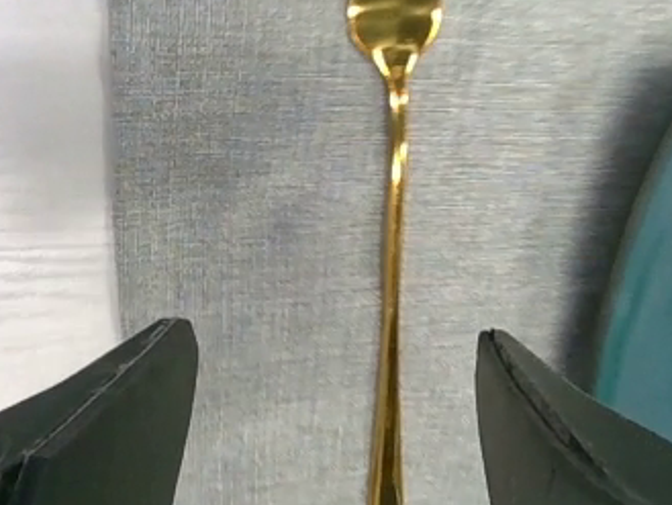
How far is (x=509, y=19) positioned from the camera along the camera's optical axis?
0.672ft

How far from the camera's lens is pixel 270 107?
19.7 centimetres

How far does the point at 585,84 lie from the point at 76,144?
0.442 ft

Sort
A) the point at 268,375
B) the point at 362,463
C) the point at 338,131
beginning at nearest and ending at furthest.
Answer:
the point at 338,131
the point at 268,375
the point at 362,463

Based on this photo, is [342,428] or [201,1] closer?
[201,1]

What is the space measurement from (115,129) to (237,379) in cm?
7.8

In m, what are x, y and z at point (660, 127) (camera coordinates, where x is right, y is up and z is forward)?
(0.096, 0.037, 0.233)

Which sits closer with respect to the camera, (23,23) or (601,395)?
(23,23)

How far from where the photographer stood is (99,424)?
10.1 centimetres

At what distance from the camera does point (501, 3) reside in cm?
20.2

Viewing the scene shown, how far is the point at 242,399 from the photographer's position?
0.228 m

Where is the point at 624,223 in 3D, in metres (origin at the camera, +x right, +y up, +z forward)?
(0.089, 0.009, 0.244)

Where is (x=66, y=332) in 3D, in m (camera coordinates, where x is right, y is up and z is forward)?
(-0.068, -0.020, 0.204)

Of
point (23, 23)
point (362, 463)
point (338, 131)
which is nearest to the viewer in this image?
point (23, 23)

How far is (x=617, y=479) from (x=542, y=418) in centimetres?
2.0

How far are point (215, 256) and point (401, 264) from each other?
5.2 cm

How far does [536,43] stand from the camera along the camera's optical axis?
0.210 meters

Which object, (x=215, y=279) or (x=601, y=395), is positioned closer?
(x=215, y=279)

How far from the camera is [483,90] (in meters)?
0.212

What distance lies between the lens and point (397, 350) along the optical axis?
0.774 ft

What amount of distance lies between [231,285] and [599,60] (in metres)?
0.117

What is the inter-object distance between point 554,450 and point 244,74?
130 mm

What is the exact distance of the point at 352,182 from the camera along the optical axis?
8.31 inches
